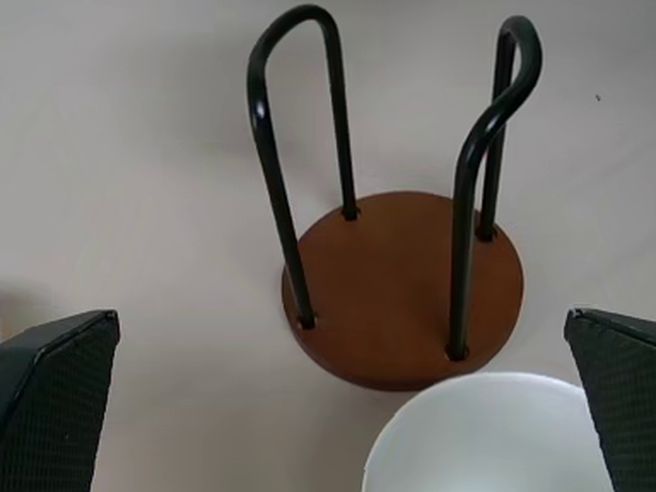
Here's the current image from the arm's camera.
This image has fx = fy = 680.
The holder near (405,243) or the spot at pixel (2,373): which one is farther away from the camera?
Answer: The holder near (405,243), it's more distant.
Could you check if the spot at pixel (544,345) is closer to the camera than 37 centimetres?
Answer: yes
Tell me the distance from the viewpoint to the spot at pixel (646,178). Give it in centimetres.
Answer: I'd say 33.0 centimetres.
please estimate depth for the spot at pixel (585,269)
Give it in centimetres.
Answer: Estimated at 30.1 centimetres.
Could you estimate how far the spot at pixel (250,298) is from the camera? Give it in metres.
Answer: Approximately 0.311 metres.
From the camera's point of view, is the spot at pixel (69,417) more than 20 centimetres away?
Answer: no
